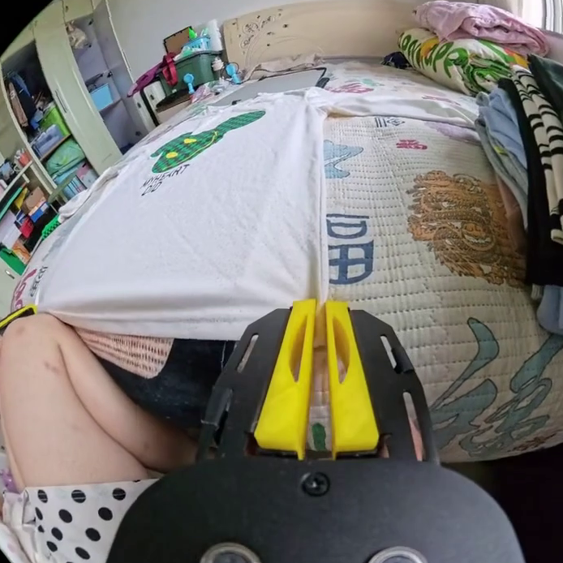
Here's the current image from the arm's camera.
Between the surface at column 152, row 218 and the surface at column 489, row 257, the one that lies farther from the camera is the surface at column 152, row 218.
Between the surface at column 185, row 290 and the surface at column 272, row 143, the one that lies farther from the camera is the surface at column 272, row 143.
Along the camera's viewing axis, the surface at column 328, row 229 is 29 centimeters out.
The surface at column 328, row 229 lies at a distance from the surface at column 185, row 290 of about 19 centimeters.
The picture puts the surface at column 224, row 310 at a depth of 26 centimeters.
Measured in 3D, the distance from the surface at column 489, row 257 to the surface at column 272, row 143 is 46 centimeters.
